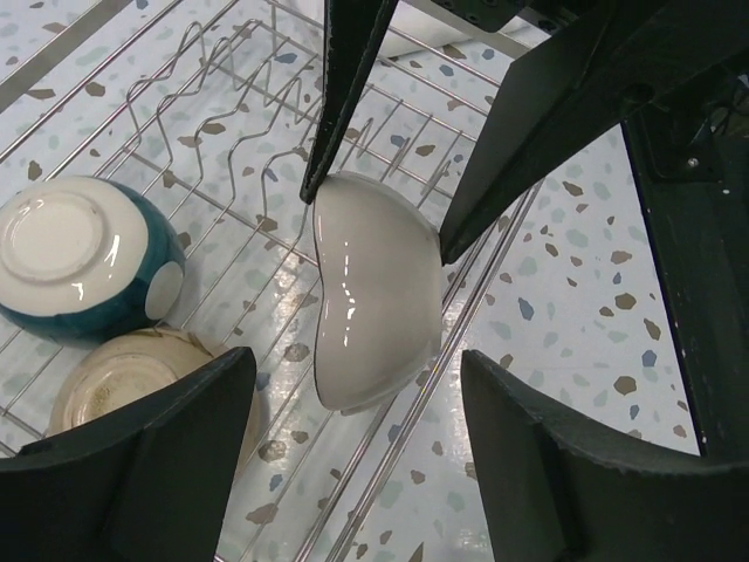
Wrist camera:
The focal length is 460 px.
**Question:** How far apart sideways are the gripper tips and the dish rack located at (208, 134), and in what direction? I need it in centimetres. Number only. Positive means right.
**Answer:** -14

**Question:** Is the gripper lined up with the white bowl located at (376, 245) to within 1.7 cm?
**Answer:** no

**Question:** Is the white bowl located at (376, 245) still farther away than 1 cm along the line the tool tip is pointing?
**Answer:** yes

